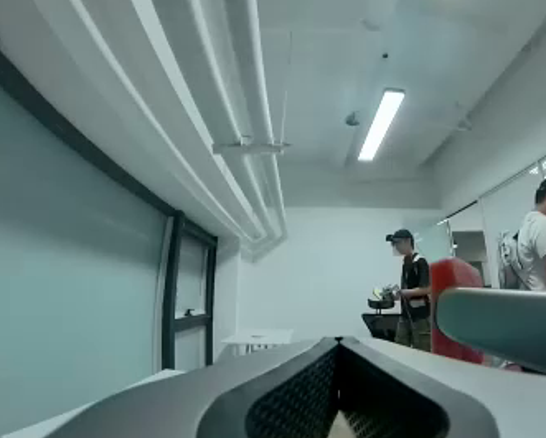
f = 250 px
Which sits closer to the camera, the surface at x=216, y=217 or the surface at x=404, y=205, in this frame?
The surface at x=216, y=217
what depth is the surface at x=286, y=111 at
2.92 m
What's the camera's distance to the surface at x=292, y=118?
3.04 m
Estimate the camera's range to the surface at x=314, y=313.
3.44 m
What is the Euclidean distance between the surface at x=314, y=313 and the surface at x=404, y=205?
2.31 m
